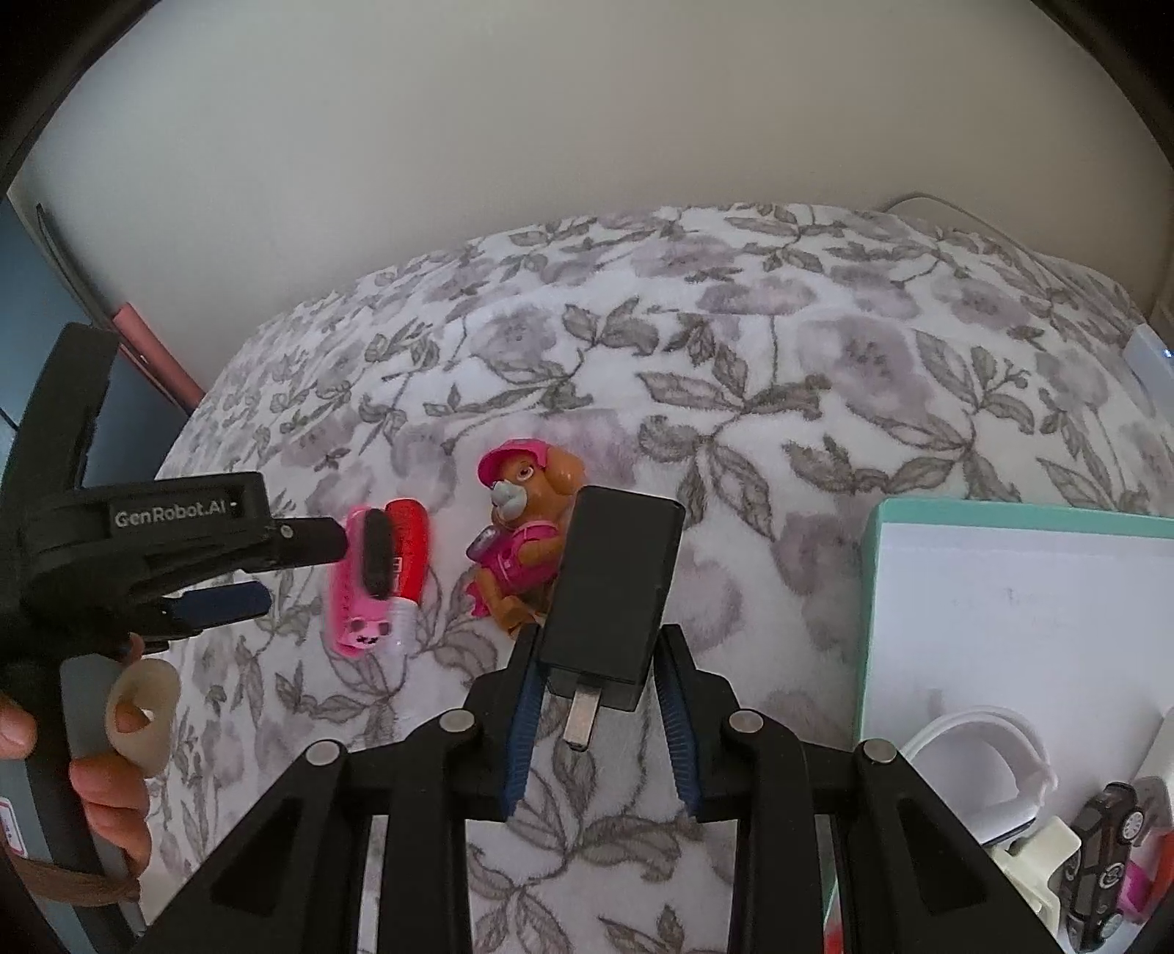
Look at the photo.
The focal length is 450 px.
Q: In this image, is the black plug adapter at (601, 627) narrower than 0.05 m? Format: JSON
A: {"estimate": true}
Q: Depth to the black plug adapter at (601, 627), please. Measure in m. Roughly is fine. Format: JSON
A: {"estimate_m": 0.10}
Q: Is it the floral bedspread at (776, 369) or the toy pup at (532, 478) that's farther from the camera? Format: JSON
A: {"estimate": "floral bedspread"}
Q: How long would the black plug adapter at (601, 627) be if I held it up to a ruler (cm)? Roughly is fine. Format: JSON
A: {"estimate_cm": 6}
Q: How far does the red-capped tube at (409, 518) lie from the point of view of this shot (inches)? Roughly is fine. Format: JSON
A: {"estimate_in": 8}
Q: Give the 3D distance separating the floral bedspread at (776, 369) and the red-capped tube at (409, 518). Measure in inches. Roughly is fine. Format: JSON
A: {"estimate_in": 7}
